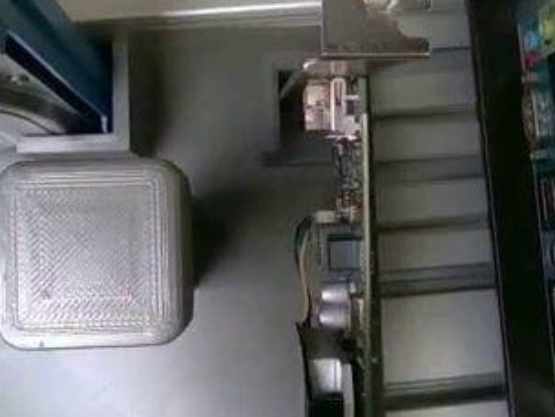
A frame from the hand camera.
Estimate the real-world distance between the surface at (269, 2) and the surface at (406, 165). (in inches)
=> Just about 3.0 inches.
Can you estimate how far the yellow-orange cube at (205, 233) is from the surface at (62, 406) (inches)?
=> This photo doesn't show any yellow-orange cube.
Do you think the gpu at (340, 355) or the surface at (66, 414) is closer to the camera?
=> The gpu at (340, 355), I think.
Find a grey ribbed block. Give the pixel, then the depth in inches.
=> (90, 249), 4.3 inches
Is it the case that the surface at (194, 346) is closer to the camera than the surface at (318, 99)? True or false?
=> False.
